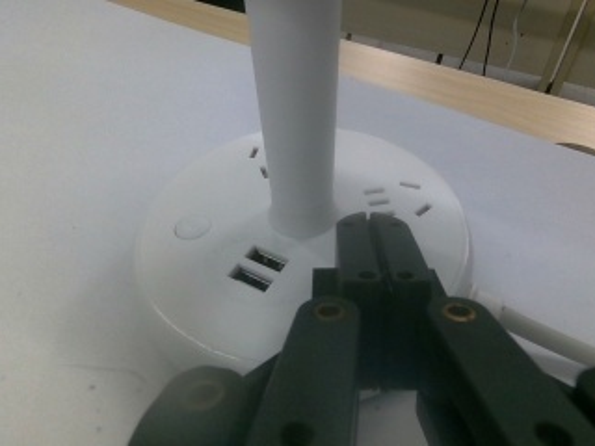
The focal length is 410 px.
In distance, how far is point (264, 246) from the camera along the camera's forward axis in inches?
5.15

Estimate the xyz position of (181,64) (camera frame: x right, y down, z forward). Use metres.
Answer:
(-0.084, -0.116, 0.301)

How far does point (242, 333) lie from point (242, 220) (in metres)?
0.043

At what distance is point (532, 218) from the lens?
175 millimetres

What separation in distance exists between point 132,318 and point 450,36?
132.2 cm

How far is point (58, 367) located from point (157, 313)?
49 millimetres

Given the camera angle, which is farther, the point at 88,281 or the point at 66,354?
the point at 88,281

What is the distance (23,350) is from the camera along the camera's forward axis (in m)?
0.144

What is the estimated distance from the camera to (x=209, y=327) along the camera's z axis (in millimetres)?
113

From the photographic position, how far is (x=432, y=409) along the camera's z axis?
0.216ft

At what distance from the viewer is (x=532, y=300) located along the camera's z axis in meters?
0.145

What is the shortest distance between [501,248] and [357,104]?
0.130 m

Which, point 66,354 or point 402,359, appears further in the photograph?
point 66,354

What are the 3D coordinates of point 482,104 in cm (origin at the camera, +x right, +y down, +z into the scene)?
(13.4, -8.6, 28.2)

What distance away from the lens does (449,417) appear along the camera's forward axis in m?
0.059

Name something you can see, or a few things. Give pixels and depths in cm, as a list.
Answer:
- pole [298,112]: 10.3 cm
- round button [192,227]: 13.9 cm

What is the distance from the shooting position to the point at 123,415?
0.414 ft

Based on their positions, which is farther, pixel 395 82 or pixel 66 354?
pixel 395 82
